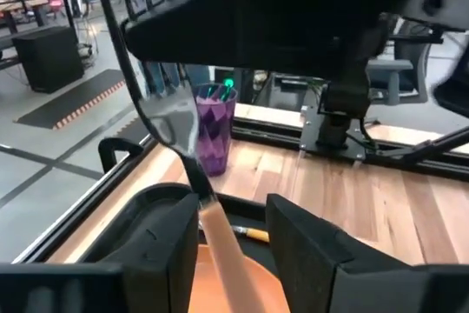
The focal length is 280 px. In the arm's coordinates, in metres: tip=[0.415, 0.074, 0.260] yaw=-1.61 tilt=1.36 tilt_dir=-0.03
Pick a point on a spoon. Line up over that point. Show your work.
Spoon: pixel (168, 114)
Where the gripper would land: below the picture
Offset right in the picture ≈ -0.024 m
Offset up in the picture ≈ 0.012 m
Picture right, in the arm's axes = (cos(yaw), sin(yaw)) = (cos(-1.61), sin(-1.61)) = (-0.039, -0.999)
Picture up, in the arm's axes = (-sin(yaw), cos(yaw)) = (0.999, -0.039)
Move = offset right * picture right + offset up * picture up = -0.024 * (-0.039, -0.999) + 0.012 * (0.999, -0.039) = (0.013, 0.024) m
Goal = tip + move = (0.415, 0.074) + (0.013, 0.024) = (0.428, 0.098) m
Length of the move = sqrt(0.013^2 + 0.024^2) = 0.027 m
Lined up already (within 0.02 m)? 0.027 >= 0.02, so no
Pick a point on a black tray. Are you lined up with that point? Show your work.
Black tray: pixel (157, 198)
Where the gripper would land: below the picture
Offset right in the picture ≈ -0.109 m
Offset up in the picture ≈ 0.295 m
Picture right, in the arm's axes = (cos(yaw), sin(yaw)) = (cos(-1.61), sin(-1.61)) = (-0.039, -0.999)
Picture up, in the arm's axes = (-sin(yaw), cos(yaw)) = (0.999, -0.039)
Move = offset right * picture right + offset up * picture up = -0.109 * (-0.039, -0.999) + 0.295 * (0.999, -0.039) = (0.299, 0.097) m
Goal = tip + move = (0.415, 0.074) + (0.299, 0.097) = (0.714, 0.171) m
Length of the move = sqrt(0.299^2 + 0.097^2) = 0.314 m
Lined up (within 0.02 m)? 0.314 >= 0.02, so no
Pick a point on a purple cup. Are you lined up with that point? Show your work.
Purple cup: pixel (214, 95)
Where the gripper would land: below the picture
Offset right in the picture ≈ -0.007 m
Offset up in the picture ≈ 0.402 m
Picture right, in the arm's axes = (cos(yaw), sin(yaw)) = (cos(-1.61), sin(-1.61)) = (-0.039, -0.999)
Picture up, in the arm's axes = (-sin(yaw), cos(yaw)) = (0.999, -0.039)
Move = offset right * picture right + offset up * picture up = -0.007 * (-0.039, -0.999) + 0.402 * (0.999, -0.039) = (0.402, -0.009) m
Goal = tip + move = (0.415, 0.074) + (0.402, -0.009) = (0.817, 0.065) m
Length of the move = sqrt(0.402^2 + (-0.009)^2) = 0.402 m
Lined up (within 0.02 m)? 0.402 >= 0.02, so no
